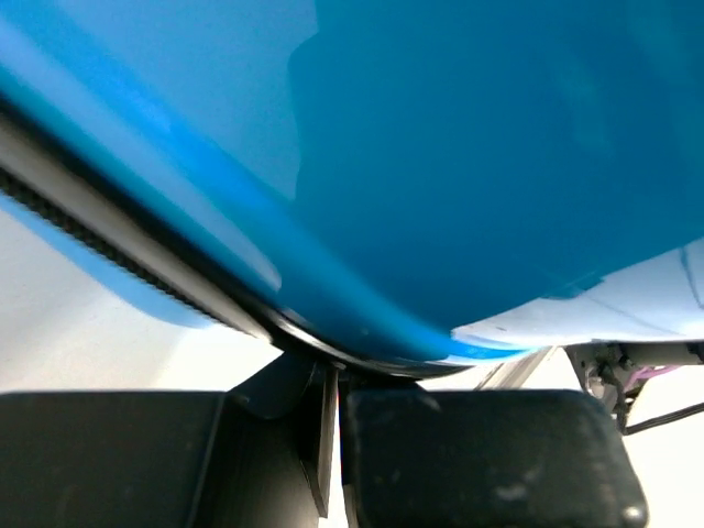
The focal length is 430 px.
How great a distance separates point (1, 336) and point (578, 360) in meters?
0.38

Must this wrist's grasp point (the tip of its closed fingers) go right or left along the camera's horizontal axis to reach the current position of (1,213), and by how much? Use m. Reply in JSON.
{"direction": "left", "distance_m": 0.111}

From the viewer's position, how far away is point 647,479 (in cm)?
41.0

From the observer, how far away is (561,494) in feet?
0.10

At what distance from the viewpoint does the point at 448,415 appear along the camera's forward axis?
3.2 centimetres

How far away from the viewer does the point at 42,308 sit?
0.468ft

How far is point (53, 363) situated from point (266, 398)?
109 millimetres

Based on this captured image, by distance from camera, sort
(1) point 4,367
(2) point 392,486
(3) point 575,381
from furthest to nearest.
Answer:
(3) point 575,381
(1) point 4,367
(2) point 392,486

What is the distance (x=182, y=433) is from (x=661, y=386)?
1.789 feet

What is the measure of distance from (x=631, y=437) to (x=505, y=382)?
218mm

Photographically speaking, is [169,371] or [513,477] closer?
[513,477]

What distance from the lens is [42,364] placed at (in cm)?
14.0

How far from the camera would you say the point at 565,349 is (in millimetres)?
355

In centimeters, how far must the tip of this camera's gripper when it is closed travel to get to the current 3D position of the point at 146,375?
7.5

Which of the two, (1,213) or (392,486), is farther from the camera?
(1,213)

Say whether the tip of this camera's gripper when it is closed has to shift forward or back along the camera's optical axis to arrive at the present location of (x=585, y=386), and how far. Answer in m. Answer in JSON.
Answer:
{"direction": "forward", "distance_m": 0.212}

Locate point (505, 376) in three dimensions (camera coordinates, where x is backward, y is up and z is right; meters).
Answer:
(-0.296, -0.074, 0.104)

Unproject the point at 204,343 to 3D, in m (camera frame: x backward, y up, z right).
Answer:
(-0.173, -0.030, -0.061)

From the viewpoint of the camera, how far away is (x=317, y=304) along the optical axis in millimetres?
71

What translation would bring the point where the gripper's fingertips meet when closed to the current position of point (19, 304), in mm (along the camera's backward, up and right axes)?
(10, 5, -104)

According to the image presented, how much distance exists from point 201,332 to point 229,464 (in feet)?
0.46

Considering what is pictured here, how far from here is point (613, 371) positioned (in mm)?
385

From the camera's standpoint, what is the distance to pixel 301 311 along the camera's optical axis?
0.239 ft

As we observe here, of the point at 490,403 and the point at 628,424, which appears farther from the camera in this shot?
the point at 628,424

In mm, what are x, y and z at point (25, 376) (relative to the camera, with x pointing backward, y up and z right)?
(-137, -34, -106)

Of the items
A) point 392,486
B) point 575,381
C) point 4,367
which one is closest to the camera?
point 392,486

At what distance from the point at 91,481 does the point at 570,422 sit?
0.114ft
